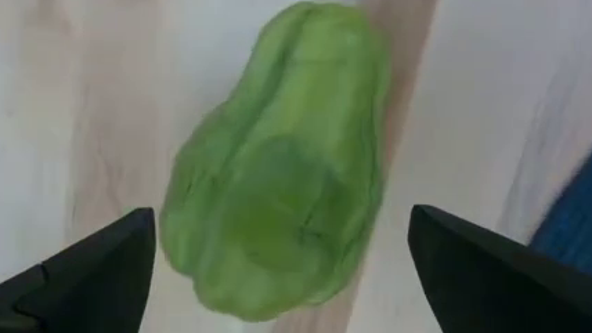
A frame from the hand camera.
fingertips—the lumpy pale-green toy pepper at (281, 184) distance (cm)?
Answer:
1.6 centimeters
